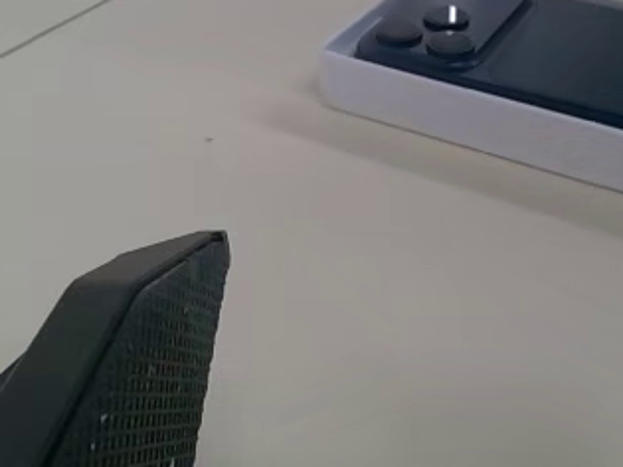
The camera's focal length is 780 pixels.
farther from lens, pixel (362, 121) or pixel (568, 250)	Pixel (362, 121)
farther from viewpoint pixel (52, 48) vs pixel (620, 119)	Pixel (52, 48)
straight-line distance pixel (620, 119) to pixel (97, 369)	18.8 centimetres
depth at pixel (44, 416)	6.5 centimetres
less depth (pixel (380, 163) vs pixel (97, 369))	Pixel (97, 369)
